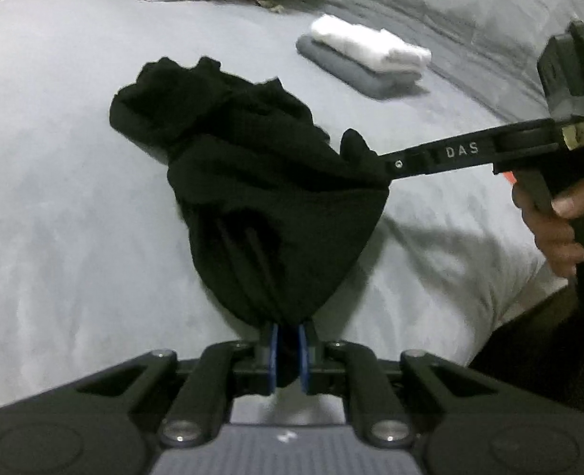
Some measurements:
Prompt: Give me the depth of the grey bedspread @ (x=28, y=192). Report lengths in inches. Digits only.
Response: 8.8

Prompt: Give the depth of pixel (x=262, y=405) relative to the camera. Report lengths in inches. Digits only.
Response: 6.7

Prompt: delta depth pixel (x=23, y=318) vs pixel (x=21, y=374)? Report lengths in inches. Digits only.
Response: 0.8

Prompt: I'd like to know which is nearer the camera: pixel (x=55, y=20) or pixel (x=236, y=240).
Response: pixel (x=236, y=240)

Prompt: Tell me how far into the scene pixel (x=23, y=215) sits, measured from the camera. Report lengths in inches. Digits only.
Response: 8.2

Prompt: Estimate the distance from the camera to pixel (x=556, y=224). Report lengths in inches. Digits only.
Response: 7.5

Prompt: What distance is there between the grey bedspread @ (x=28, y=192) and pixel (x=55, y=20)? Report lengths in inches. Digits only.
Response: 25.4

Prompt: How long would a straight line from pixel (x=556, y=224) to pixel (x=23, y=318) be? Report lengths in inches. Digits only.
Response: 13.3

